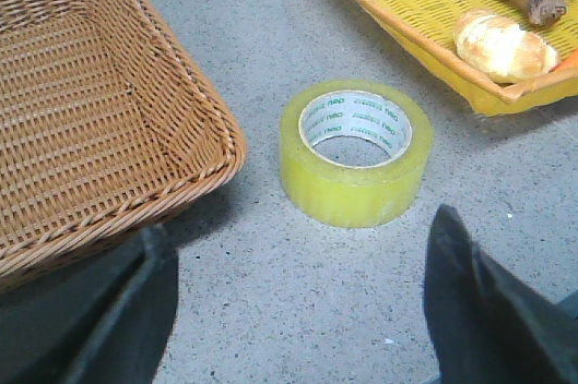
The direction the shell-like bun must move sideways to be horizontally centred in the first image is left.
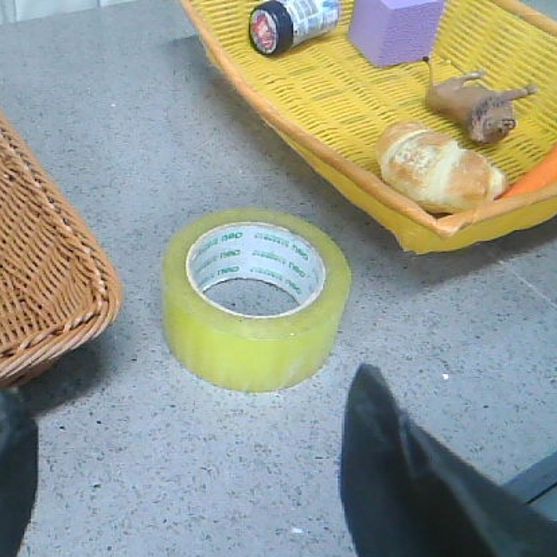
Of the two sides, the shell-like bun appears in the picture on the right.
